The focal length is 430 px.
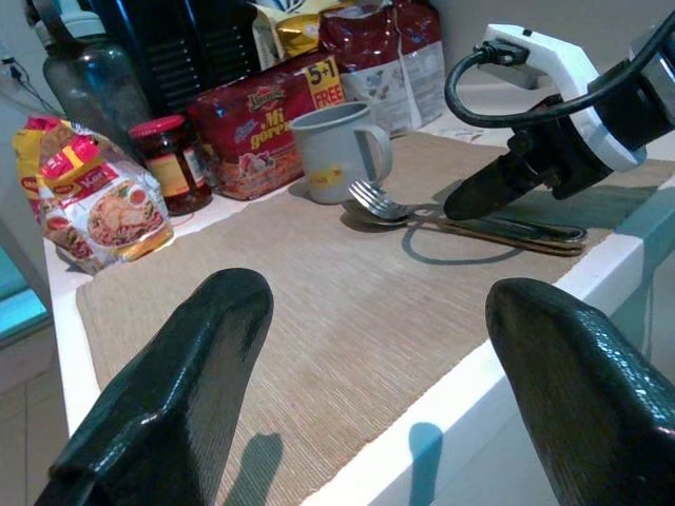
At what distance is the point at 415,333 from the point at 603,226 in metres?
0.151

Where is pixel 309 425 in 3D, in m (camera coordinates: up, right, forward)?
(-0.079, -0.015, 0.196)

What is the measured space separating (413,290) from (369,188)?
0.137m

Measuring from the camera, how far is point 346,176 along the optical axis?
40.2 centimetres

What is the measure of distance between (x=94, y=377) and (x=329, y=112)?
0.319 meters

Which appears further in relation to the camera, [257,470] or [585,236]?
[585,236]

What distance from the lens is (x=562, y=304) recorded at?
79 millimetres

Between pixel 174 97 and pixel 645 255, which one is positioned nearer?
pixel 645 255

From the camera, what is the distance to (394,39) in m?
0.531

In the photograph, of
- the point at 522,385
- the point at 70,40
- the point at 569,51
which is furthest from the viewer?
the point at 70,40

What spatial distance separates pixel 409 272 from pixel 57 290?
1.087ft

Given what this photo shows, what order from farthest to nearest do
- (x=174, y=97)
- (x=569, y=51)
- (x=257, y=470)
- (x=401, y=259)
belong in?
(x=174, y=97) > (x=401, y=259) > (x=569, y=51) > (x=257, y=470)

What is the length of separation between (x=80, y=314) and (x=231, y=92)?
0.270 metres

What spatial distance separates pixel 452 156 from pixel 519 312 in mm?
390

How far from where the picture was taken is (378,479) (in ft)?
0.547

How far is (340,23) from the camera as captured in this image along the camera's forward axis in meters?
0.523

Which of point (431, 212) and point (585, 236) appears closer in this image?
point (585, 236)

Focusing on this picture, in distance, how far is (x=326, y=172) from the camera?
40.3 cm

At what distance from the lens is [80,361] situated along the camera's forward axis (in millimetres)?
287

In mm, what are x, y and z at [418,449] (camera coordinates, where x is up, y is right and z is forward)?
(-80, 31, 173)

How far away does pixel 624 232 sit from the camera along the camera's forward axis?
0.268m

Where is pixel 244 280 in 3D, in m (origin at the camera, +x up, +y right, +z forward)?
(-0.006, -0.021, 0.090)

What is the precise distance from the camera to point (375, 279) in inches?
11.29
